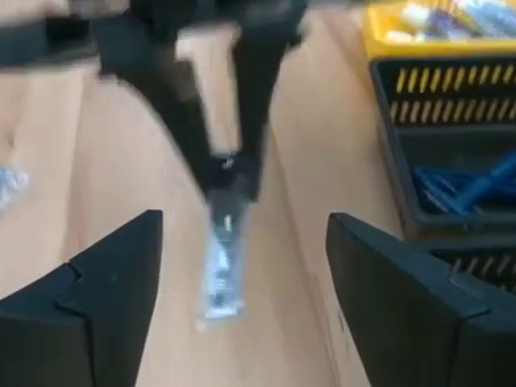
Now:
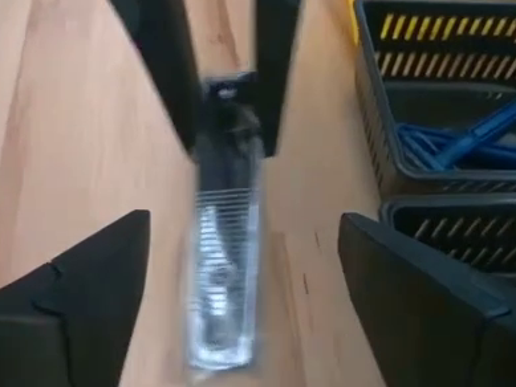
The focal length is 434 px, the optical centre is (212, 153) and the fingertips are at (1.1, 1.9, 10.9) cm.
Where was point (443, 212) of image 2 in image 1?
[458, 253]
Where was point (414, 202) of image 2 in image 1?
[431, 244]
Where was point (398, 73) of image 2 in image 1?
[417, 120]
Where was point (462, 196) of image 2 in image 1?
[473, 239]
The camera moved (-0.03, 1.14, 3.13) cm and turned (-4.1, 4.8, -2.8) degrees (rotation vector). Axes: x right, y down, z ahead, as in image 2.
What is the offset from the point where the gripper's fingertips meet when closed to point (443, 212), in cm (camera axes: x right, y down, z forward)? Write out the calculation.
Same point in image 1: (458, 253)
Lens distortion: small
With the camera's turn undone = (458, 253) rotated by (4.1, -4.8, 2.8) degrees = (405, 228)
Shift in x = 405 - 443 = -38 px
Pixels from centre = 405 - 212 = 193 px
Depth = (focal length × move right - pixels from centre × move ahead) / shift = (434 × (-0.03) - 193 × 3.13) / (-38) = (-13.02 - 604.09) / (-38) = -617.11 / (-38) = 16.2 cm
Right of the camera = (x - centre x) × depth / focal length = (443 - 212) × 16.2 / 434 = 8.6 cm
Down from the camera = (y - centre y) × depth / focal length = (212 - 153) × 16.2 / 434 = 2.2 cm
Offset = (right, down, depth) - fingertips = (8.6, 2.2, 16.2) - (1.1, 1.9, 10.9) = (7.5, 0.3, 5.3) cm
Would closing now pinch that exact spot? no
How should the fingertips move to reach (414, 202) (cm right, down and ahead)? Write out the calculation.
Same point in image 1: (431, 244)
Lens distortion: small
With the camera's turn undone = (431, 244) rotated by (4.1, -4.8, 2.8) degrees = (381, 218)
Shift in x = 381 - 414 = -33 px
Pixels from centre = 381 - 212 = 169 px
Depth = (focal length × move right - pixels from centre × move ahead) / shift = (434 × (-0.03) - 169 × 3.13) / (-33) = (-13.02 - 528.97) / (-33) = -541.99 / (-33) = 16.4 cm
Right of the camera = (x - centre x) × depth / focal length = (414 - 212) × 16.4 / 434 = 7.6 cm
Down from the camera = (y - centre y) × depth / focal length = (202 - 153) × 16.4 / 434 = 1.9 cm
Offset = (right, down, depth) - fingertips = (7.6, 1.9, 16.4) - (1.1, 1.9, 10.9) = (6.5, 0.0, 5.5) cm
Would closing now pinch that exact spot? no
